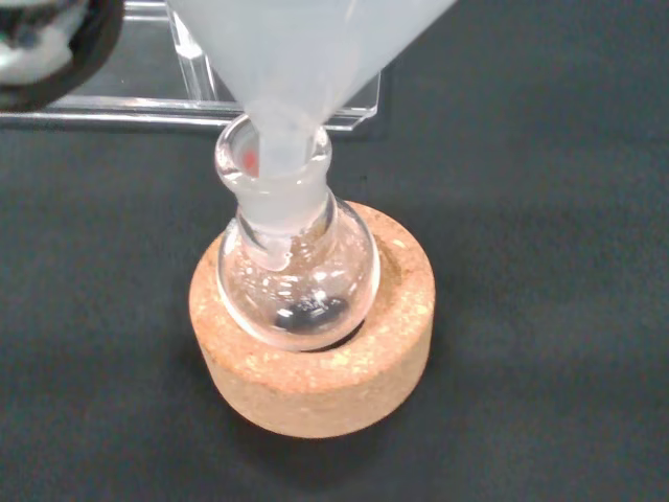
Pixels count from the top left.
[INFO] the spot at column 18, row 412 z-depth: 0.26 m
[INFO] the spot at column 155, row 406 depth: 0.25 m
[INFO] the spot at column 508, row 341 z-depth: 0.26 m
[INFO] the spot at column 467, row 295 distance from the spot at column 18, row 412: 0.19 m
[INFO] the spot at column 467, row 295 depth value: 0.28 m
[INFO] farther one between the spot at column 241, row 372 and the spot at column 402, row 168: the spot at column 402, row 168
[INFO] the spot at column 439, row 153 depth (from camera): 0.33 m
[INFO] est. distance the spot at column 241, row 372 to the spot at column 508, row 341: 0.11 m
